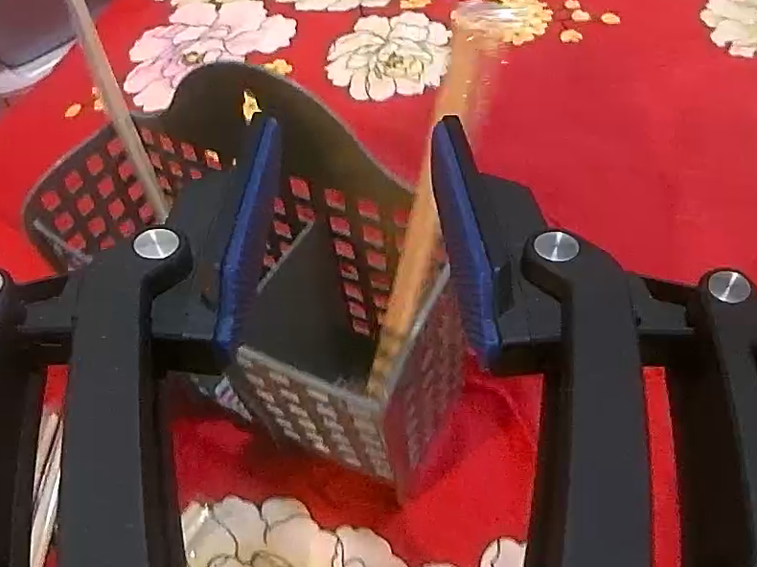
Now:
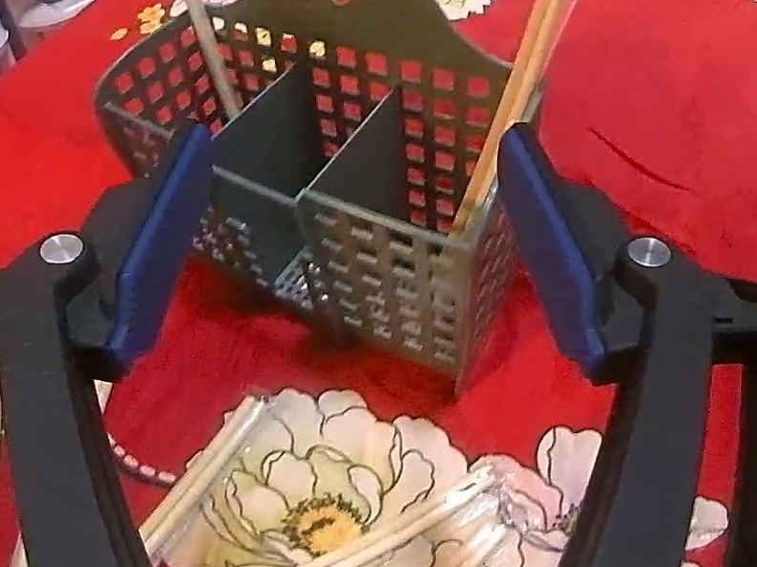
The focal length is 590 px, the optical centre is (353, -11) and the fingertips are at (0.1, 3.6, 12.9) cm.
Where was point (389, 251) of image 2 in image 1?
[307, 396]
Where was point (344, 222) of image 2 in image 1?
[261, 367]
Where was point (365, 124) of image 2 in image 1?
[296, 244]
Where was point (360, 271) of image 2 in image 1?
[286, 403]
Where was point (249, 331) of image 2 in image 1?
[195, 435]
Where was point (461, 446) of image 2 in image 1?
[403, 555]
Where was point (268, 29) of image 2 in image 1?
[192, 144]
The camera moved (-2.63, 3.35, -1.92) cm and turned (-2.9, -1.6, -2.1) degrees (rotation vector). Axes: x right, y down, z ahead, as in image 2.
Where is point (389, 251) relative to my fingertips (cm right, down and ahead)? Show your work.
Match in image 1: (307, 396)
Lens distortion: too large to triangulate
Depth ≈ 17.7 cm
Right of the camera ≈ 1.2 cm
Down from the camera ≈ 8.5 cm
Offset = (right, down, depth) - fingertips = (1.2, 8.5, 17.7) - (0.1, 3.6, 12.9) = (1.1, 4.9, 4.8) cm
Between the fingers? no
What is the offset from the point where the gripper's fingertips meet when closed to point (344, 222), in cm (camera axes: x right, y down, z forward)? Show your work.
Match in image 1: (261, 367)
Lens distortion: too large to triangulate
Depth ≈ 18.1 cm
Right of the camera ≈ -0.3 cm
Down from the camera ≈ 7.6 cm
Offset = (right, down, depth) - fingertips = (-0.3, 7.6, 18.1) - (0.1, 3.6, 12.9) = (-0.4, 4.0, 5.2) cm
Between the fingers? no
